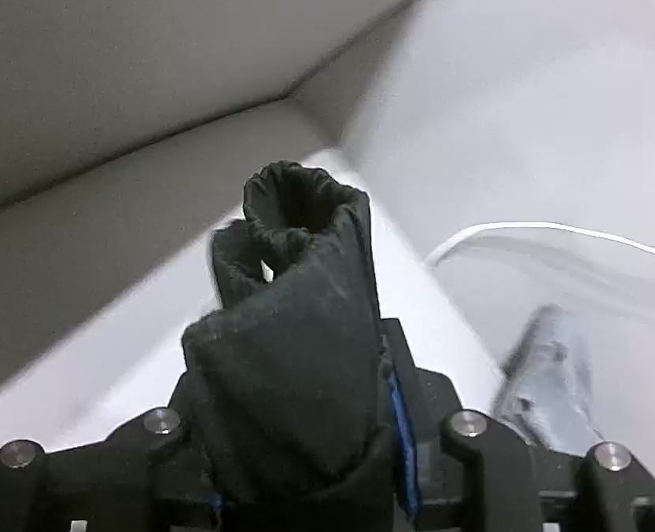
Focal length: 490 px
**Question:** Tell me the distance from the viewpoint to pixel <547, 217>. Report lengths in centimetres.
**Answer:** 44.4 centimetres.

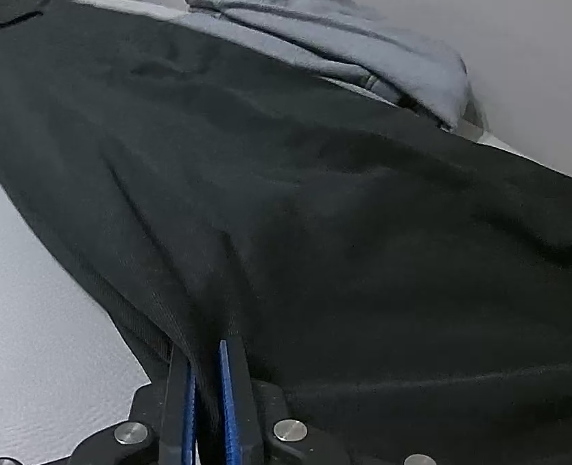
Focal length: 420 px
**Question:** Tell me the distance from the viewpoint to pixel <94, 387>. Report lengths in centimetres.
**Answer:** 14.1 centimetres.

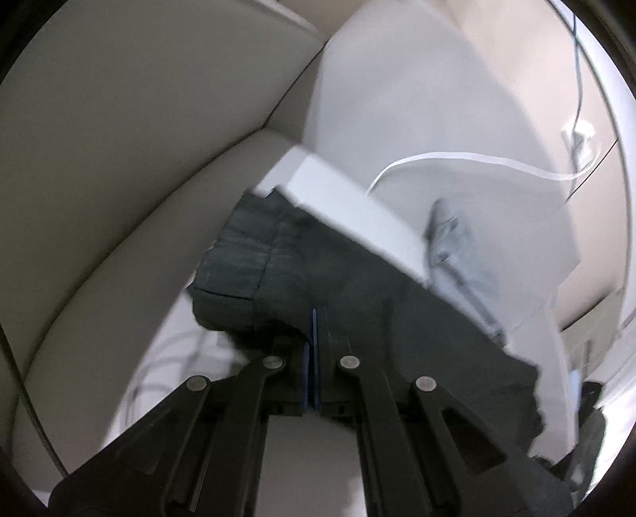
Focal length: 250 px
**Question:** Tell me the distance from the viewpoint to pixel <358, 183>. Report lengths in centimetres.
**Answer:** 56.0 centimetres.

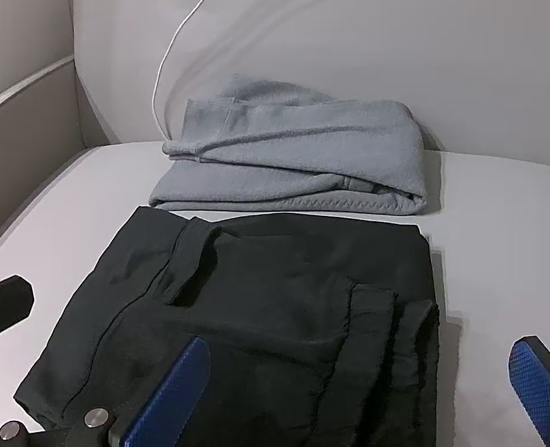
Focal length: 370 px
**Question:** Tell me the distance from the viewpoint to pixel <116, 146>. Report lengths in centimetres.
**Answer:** 66.4 centimetres.

